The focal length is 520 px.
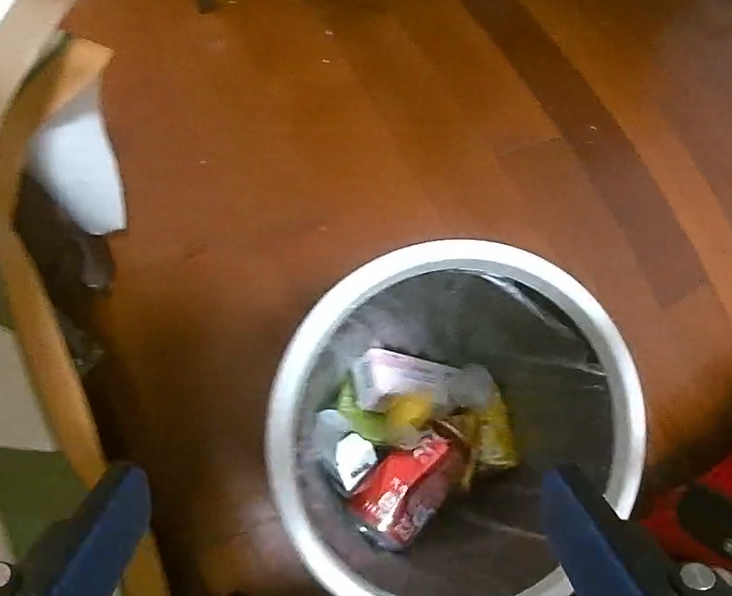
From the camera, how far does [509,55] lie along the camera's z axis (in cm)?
73.8

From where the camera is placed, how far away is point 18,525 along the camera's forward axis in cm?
15.9

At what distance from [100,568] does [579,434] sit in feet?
1.172

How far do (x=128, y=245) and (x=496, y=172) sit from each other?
48.1cm

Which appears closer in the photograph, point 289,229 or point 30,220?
point 30,220

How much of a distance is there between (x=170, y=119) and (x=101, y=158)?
0.719 feet

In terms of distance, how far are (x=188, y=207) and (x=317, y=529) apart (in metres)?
0.449

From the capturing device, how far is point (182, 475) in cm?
51.5

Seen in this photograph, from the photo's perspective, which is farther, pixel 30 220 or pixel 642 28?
pixel 642 28

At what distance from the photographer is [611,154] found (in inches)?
27.78

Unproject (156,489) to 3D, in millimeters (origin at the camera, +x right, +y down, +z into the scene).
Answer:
(-227, 207, 506)

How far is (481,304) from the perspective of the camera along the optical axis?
1.233 feet

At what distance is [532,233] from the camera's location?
2.125 ft

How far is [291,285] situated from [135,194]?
0.776 ft

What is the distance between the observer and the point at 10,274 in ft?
0.902

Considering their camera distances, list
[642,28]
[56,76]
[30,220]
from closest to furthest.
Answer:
1. [56,76]
2. [30,220]
3. [642,28]

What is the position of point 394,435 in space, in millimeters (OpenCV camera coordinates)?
(24, 114, 422)

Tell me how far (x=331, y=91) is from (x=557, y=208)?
345 mm

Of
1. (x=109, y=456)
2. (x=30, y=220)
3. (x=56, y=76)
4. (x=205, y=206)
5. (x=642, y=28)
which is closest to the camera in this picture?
(x=56, y=76)

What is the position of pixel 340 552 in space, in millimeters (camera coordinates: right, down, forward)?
(-14, 154, 289)

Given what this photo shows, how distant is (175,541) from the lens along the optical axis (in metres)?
0.492

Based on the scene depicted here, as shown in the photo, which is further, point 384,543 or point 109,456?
point 109,456

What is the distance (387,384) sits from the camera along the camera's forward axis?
0.438 metres
